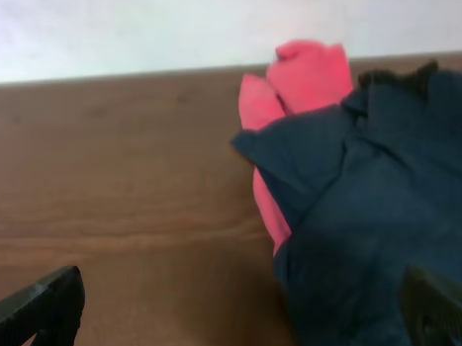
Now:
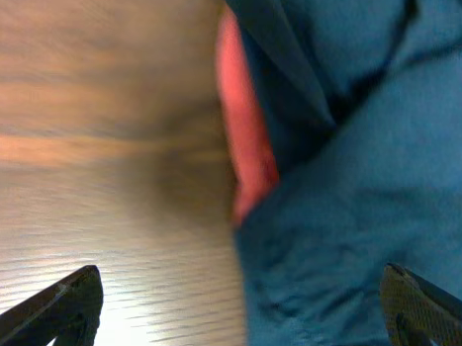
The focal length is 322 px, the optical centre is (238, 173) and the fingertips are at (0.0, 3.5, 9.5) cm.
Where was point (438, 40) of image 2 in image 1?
[360, 157]
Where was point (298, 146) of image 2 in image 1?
[300, 216]
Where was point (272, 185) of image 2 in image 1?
[288, 237]
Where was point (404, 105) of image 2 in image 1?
[351, 187]
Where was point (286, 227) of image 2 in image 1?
[299, 250]
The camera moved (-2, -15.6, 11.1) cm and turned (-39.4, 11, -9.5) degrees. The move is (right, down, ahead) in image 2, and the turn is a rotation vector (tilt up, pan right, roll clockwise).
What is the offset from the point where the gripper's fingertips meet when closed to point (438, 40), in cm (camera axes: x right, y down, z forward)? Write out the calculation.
Same point in image 1: (360, 157)
Lens distortion: small
Corrected for the turn = (360, 157) rotated by (39.4, -11, 9.5) degrees = (340, -83)
Parallax in y = -83 − 40 = -123 px
Pixels from centre = -83 − 173 = -256 px
Depth = (focal length × move down − pixels from centre × move ahead) / parallax = (322 × (-15.6) − (-256) × 11.1) / (-123) = (-5023.2 − (-2841.6)) / (-123) = -2181.6 / (-123) = 17.7 cm
Right of the camera = (x − centre x) × depth / focal length = (438 − 238) × 17.7 / 322 = 11.0 cm
Down from the camera = (y − centre y) × depth / focal length = (40 − 173) × 17.7 / 322 = -7.3 cm
From the fingertips = (right, down, depth) − fingertips = (11.0, -7.3, 17.7) − (0.0, 3.5, 9.5) = (11.0, -10.8, 8.2) cm
Would closing now pinch that exact spot? no
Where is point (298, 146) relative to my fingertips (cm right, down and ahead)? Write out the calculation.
Same point in image 1: (300, 216)
Lens distortion: small
Corrected for the turn = (300, 216) rotated by (39.4, -11, 9.5) degrees = (252, -18)
Parallax in y = -18 − 146 = -164 px
Pixels from centre = -18 − 173 = -191 px
Depth = (focal length × move down − pixels from centre × move ahead) / parallax = (322 × (-15.6) − (-191) × 11.1) / (-164) = (-5023.2 − (-2120.1)) / (-164) = -2903.1 / (-164) = 17.7 cm
Right of the camera = (x − centre x) × depth / focal length = (298 − 238) × 17.7 / 322 = 3.3 cm
Down from the camera = (y − centre y) × depth / focal length = (146 − 173) × 17.7 / 322 = -1.5 cm
From the fingertips = (right, down, depth) − fingertips = (3.3, -1.5, 17.7) − (0.0, 3.5, 9.5) = (3.3, -5.0, 8.2) cm
Would closing now pinch that exact spot? no
